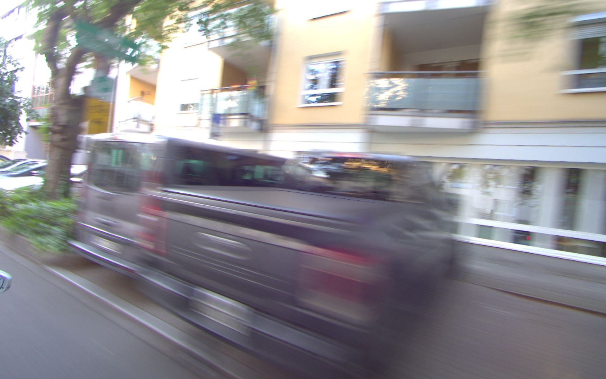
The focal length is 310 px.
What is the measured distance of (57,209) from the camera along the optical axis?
5.37 meters

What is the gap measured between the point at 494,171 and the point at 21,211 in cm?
1011

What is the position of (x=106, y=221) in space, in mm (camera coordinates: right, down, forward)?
(-2433, 274, 3831)

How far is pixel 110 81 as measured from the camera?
17.5 feet

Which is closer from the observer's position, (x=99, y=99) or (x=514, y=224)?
(x=99, y=99)

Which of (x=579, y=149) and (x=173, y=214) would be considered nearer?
(x=173, y=214)

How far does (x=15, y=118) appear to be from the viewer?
15.1 metres

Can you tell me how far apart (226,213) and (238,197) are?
0.52 meters

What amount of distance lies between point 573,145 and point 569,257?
2304mm

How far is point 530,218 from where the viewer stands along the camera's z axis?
7.16 metres

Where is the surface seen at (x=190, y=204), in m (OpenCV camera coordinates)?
(-0.82, 0.05, 2.24)

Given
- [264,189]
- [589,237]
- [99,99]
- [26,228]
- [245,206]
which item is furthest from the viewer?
[589,237]

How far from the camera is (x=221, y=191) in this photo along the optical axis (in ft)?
9.65

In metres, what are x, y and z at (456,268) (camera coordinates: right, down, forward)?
(2.68, 1.19, 5.47)

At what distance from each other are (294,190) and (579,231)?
6660mm

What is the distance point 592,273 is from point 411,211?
240 inches

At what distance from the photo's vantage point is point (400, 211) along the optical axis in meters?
2.78

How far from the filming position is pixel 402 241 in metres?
2.43

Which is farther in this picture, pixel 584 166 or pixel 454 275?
pixel 584 166

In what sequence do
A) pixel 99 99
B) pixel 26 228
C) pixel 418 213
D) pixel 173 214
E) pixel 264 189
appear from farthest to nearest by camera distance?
1. pixel 26 228
2. pixel 99 99
3. pixel 264 189
4. pixel 418 213
5. pixel 173 214

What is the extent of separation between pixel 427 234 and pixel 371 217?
4.16ft

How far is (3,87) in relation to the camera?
1453 cm

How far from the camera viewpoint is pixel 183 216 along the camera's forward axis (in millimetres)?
2354
